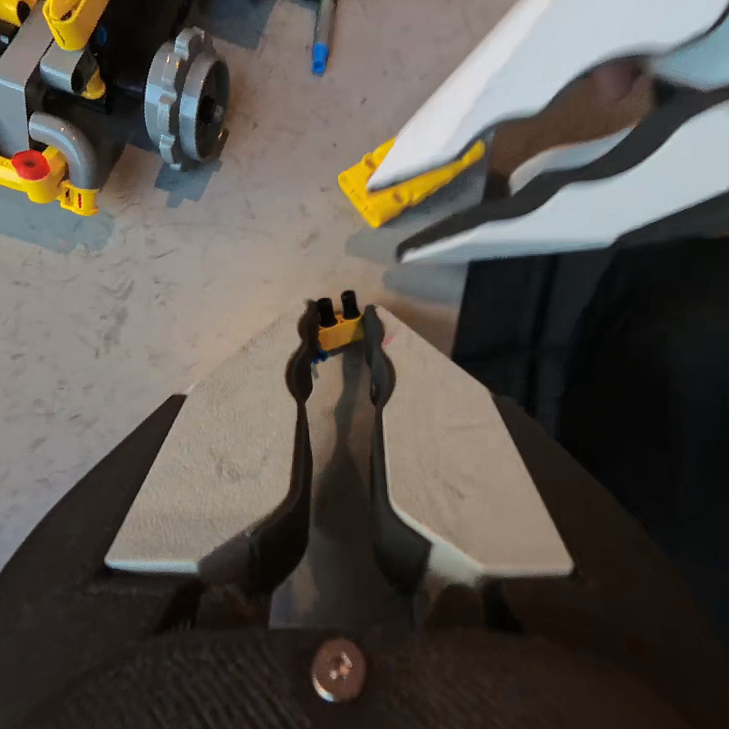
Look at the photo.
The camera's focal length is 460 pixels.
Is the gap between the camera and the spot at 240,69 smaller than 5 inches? no
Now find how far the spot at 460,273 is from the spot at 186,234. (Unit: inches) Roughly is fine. 4
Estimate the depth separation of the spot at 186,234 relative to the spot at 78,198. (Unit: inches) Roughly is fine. 1
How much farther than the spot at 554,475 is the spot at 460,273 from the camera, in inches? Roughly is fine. 4
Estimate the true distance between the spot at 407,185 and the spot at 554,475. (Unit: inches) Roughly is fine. 5
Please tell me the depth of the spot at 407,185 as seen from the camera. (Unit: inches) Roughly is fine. 7
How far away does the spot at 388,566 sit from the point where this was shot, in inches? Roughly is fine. 3
